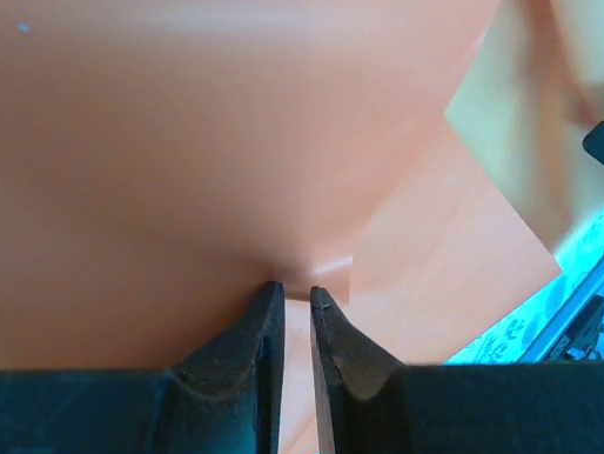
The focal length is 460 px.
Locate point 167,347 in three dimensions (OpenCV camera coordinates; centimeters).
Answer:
(-4.1, 3.7, 13.9)

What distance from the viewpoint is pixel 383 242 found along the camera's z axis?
0.602 feet

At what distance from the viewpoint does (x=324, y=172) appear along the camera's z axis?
0.503ft

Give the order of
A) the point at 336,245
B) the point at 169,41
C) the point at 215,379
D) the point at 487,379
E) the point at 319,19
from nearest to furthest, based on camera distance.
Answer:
the point at 487,379, the point at 215,379, the point at 169,41, the point at 319,19, the point at 336,245

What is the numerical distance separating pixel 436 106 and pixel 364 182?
4.5 cm

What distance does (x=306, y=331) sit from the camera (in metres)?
0.166

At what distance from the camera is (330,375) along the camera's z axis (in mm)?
76

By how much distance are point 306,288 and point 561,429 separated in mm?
133

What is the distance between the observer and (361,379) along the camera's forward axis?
0.073 metres

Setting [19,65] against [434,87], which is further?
[434,87]

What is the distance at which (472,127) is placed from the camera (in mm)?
200

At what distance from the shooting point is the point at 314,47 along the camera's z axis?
0.440 ft

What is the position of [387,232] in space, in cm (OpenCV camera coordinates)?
(3.4, 0.2, 18.4)

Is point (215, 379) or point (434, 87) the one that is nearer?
point (215, 379)

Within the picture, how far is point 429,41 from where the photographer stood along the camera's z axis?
0.542ft

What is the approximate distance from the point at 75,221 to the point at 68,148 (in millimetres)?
18

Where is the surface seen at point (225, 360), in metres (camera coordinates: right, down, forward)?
(-0.014, 0.025, 0.084)

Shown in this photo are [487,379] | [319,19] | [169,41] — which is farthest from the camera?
[319,19]

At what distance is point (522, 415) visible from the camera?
0.032 meters

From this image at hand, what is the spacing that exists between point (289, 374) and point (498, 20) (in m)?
0.161

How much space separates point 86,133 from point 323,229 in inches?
3.27

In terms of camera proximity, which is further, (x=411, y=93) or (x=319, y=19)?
(x=411, y=93)

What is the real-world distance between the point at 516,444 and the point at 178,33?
0.110m
